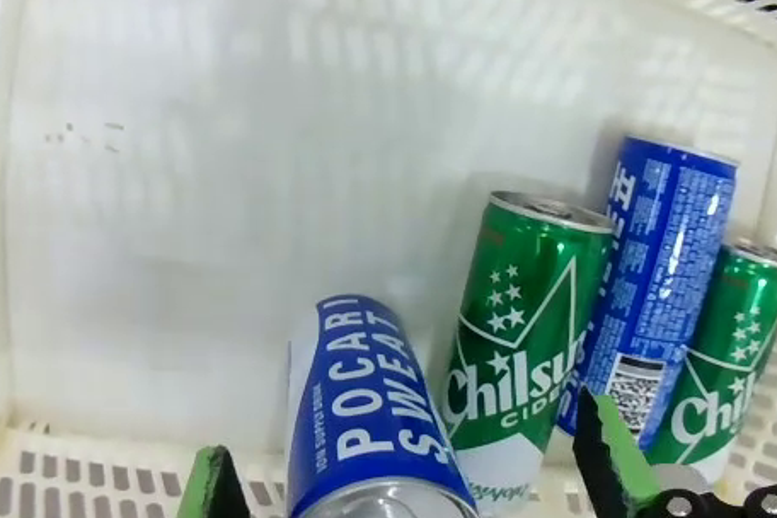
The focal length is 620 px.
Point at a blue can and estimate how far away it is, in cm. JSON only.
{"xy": [670, 198], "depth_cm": 21.7}
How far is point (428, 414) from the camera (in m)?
0.18
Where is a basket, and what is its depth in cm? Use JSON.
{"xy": [159, 97], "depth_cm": 22.9}
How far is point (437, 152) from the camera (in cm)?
24.8
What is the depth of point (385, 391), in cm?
18.5
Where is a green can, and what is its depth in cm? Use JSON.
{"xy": [541, 249], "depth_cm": 21.5}
